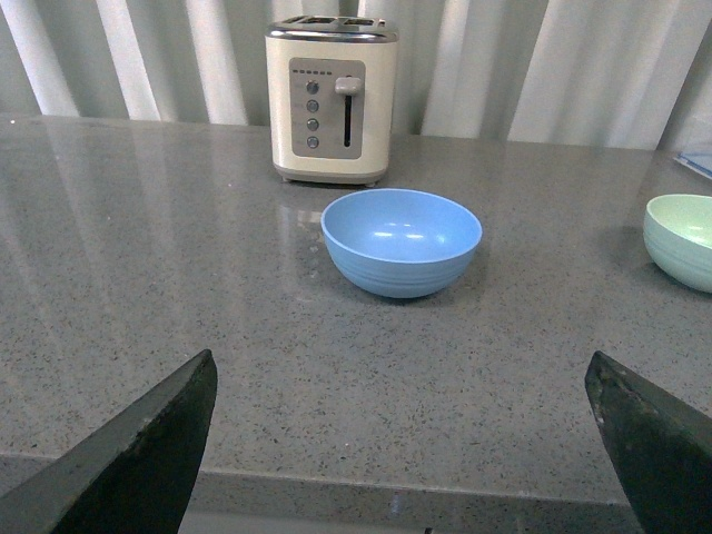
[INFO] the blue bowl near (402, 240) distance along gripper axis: 31.8 cm.
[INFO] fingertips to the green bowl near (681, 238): 38.9 cm.
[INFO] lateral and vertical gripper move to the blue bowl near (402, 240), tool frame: 3.7 cm to the right and 12.2 cm down.
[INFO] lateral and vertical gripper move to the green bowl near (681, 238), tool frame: 27.1 cm to the right and 9.3 cm down.
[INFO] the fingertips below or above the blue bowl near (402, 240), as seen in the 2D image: Below.
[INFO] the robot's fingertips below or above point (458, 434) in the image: Above.
